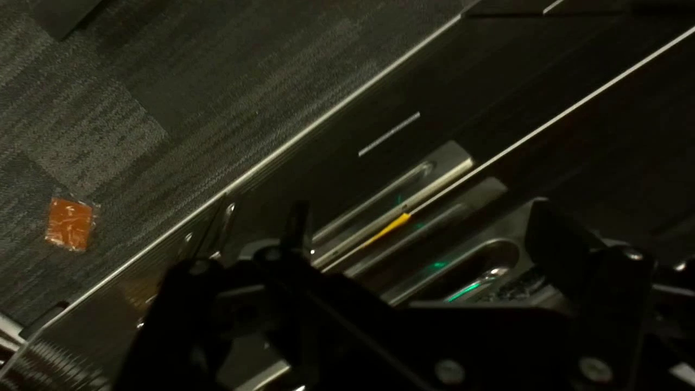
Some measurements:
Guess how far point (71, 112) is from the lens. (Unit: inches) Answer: 37.9 in.
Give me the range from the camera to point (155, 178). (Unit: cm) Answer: 104.2 cm.
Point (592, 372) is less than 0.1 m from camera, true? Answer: Yes.
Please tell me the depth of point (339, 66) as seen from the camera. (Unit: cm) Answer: 95.2 cm.
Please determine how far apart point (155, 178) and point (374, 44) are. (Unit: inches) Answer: 25.7 in.
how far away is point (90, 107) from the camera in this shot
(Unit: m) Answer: 0.961 m.
